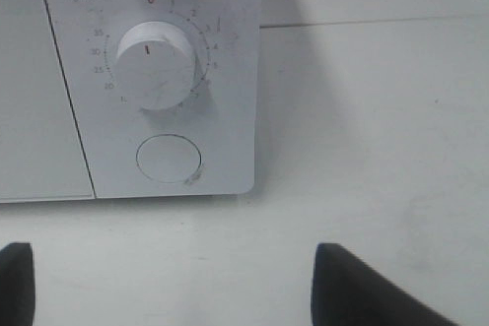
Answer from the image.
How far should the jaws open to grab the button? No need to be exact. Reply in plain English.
I'd say 35 millimeters.

